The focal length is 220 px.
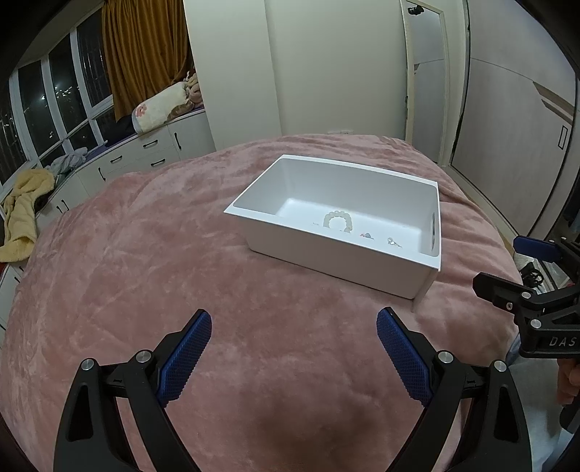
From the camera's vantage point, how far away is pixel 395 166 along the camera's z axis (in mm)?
456

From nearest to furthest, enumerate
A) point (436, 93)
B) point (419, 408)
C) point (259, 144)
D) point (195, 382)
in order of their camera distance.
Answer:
point (419, 408), point (195, 382), point (259, 144), point (436, 93)

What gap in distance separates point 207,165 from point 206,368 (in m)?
0.56

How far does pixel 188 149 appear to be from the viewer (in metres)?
1.35

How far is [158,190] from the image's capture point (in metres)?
0.54

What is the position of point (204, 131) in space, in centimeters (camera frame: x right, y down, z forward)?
(-59.9, -80.2, 127.2)

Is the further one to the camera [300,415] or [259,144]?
[259,144]

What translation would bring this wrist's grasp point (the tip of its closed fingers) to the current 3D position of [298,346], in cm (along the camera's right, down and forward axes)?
(0.7, 8.6, 13.1)

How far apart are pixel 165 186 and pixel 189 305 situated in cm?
42.5

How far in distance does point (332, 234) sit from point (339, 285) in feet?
0.31

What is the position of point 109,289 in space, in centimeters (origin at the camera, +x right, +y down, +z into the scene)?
(-35.4, 7.6, 31.7)

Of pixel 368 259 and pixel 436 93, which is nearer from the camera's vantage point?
pixel 368 259

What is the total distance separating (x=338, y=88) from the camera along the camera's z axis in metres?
1.01

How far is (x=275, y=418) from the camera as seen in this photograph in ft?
0.67

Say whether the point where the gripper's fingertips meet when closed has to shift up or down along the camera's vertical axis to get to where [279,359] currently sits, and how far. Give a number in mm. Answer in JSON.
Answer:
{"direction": "down", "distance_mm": 102}

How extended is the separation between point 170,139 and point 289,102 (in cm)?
86.5

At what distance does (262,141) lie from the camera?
0.64 meters

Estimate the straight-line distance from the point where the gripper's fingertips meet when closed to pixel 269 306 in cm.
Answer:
18.0

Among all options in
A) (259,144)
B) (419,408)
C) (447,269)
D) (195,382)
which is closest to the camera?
(419,408)

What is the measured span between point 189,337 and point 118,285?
384mm

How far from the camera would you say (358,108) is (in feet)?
3.67

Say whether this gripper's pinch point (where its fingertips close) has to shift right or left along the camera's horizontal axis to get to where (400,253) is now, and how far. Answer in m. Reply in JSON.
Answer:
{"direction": "right", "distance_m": 0.115}

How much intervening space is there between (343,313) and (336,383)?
0.09 m

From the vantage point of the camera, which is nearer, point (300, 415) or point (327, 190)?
point (300, 415)

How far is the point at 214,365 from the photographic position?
0.834ft

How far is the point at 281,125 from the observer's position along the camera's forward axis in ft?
3.73

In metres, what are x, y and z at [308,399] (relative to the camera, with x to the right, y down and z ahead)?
(0.019, 0.173, 0.215)
